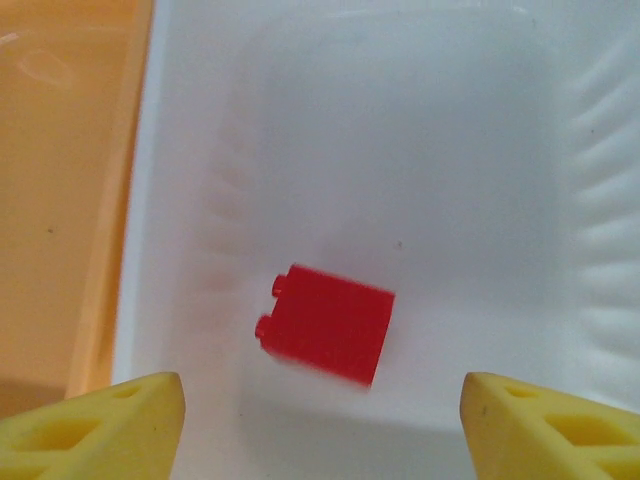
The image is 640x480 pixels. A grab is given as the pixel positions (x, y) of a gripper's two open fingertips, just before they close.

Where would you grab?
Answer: [[309, 386], [348, 250]]

